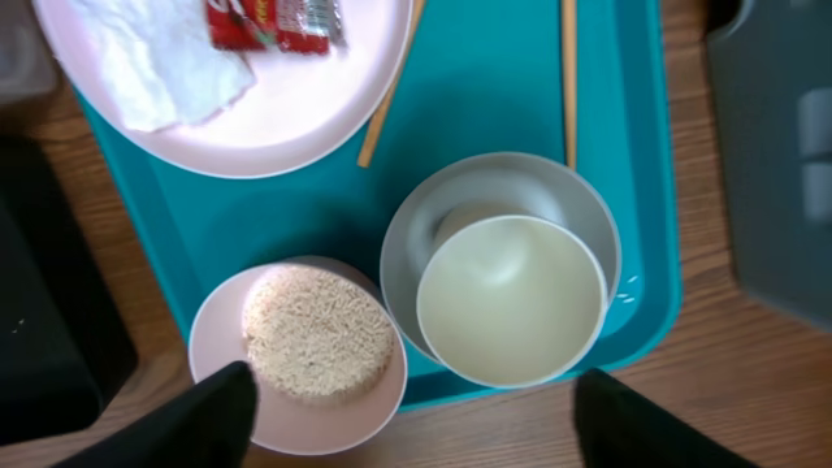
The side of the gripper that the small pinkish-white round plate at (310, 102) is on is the left.
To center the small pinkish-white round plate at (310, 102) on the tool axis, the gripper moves 5.9 cm left and 3.6 cm up.
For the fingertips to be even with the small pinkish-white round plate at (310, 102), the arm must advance 17.0 cm.
